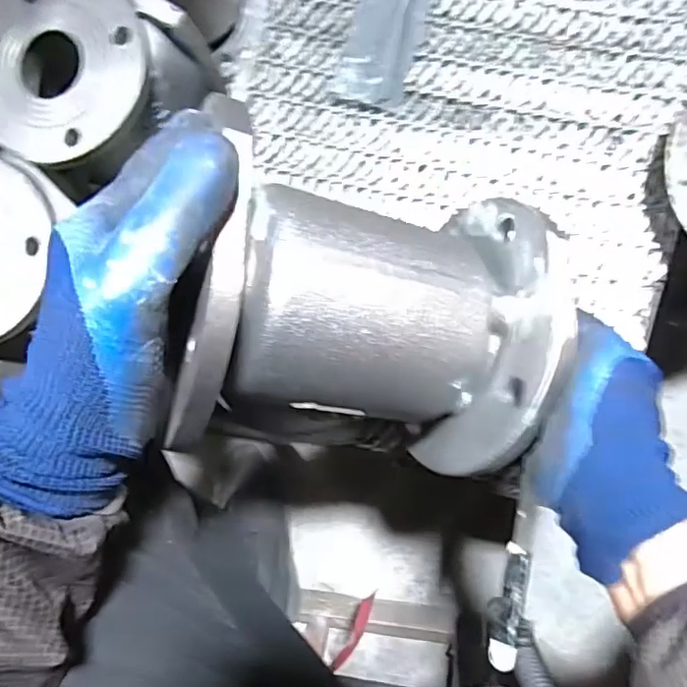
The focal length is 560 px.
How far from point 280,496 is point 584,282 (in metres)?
0.399

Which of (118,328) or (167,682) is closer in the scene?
(118,328)

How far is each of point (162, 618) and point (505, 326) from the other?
0.827ft

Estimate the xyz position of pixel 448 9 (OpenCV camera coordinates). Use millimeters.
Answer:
(87, -273, 503)

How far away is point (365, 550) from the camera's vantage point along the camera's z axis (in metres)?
0.649

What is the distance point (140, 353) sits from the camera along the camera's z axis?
201 millimetres

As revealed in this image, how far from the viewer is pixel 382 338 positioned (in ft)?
0.950

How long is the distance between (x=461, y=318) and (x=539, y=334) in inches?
1.76

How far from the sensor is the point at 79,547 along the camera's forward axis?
0.206 m

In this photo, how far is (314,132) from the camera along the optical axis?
1.661 ft

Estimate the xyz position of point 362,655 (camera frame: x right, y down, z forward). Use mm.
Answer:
(22, 372, 626)

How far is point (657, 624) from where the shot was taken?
0.231 meters

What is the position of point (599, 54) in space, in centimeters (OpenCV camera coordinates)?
(20.5, -22.8, 48.3)

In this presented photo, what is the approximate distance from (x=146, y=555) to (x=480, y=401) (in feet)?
0.698

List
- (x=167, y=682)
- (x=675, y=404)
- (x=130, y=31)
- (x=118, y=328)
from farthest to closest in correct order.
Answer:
(x=675, y=404) → (x=130, y=31) → (x=167, y=682) → (x=118, y=328)

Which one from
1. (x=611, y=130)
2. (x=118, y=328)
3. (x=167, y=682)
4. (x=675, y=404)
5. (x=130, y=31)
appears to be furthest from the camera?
(x=675, y=404)

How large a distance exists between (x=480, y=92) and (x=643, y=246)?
183 millimetres

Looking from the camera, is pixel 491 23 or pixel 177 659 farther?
pixel 491 23

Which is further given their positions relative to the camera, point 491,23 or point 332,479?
point 332,479

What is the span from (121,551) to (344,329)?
16.6 centimetres

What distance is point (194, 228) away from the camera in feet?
0.671

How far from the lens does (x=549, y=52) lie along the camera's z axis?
48.9cm

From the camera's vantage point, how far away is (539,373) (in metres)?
0.305
